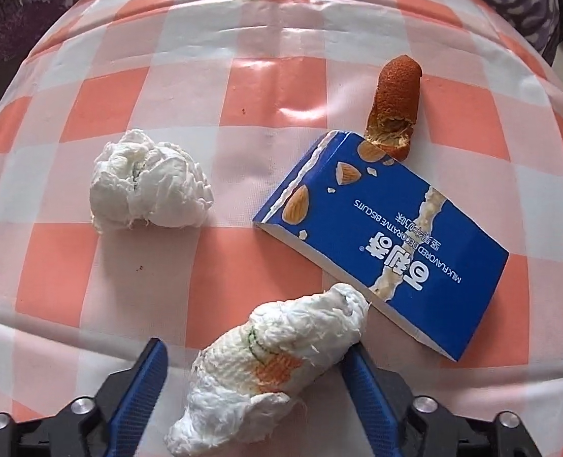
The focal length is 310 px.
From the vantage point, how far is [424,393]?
0.364 ft

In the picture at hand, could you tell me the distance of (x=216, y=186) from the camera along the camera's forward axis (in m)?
0.15

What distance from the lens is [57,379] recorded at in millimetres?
116

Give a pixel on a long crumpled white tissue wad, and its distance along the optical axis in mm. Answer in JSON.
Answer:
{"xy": [271, 366], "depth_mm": 92}

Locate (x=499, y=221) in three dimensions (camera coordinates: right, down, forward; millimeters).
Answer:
(114, -7, 135)

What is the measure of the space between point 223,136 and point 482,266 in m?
0.14

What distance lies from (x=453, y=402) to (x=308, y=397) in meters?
0.07

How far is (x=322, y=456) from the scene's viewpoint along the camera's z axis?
4.13 inches

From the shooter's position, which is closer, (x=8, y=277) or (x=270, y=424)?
(x=270, y=424)

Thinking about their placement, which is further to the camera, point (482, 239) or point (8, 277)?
point (8, 277)

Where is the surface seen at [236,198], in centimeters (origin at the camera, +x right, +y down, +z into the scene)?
(-2.1, -1.4, 14.4)

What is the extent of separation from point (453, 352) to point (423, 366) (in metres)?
0.02

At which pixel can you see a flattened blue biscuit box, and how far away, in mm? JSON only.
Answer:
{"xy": [388, 244], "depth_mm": 115}

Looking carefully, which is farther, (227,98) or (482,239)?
(227,98)

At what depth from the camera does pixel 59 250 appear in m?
0.14

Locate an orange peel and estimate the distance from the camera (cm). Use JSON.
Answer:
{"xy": [395, 102], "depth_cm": 13.8}

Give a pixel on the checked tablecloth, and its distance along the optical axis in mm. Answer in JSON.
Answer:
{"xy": [179, 280], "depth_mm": 131}

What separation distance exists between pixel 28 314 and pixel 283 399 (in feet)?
0.48

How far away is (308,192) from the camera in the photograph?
12.3 centimetres

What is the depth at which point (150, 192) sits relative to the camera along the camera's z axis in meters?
0.11

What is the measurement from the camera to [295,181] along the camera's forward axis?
0.13m
